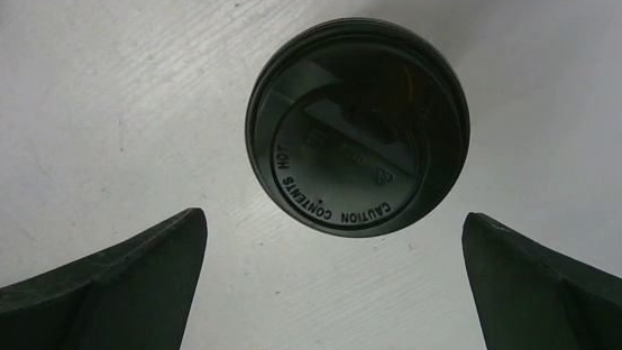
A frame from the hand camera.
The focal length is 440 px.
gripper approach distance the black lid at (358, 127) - 3.5 cm
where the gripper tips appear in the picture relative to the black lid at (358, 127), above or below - below
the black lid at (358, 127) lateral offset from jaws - 0.9 cm right
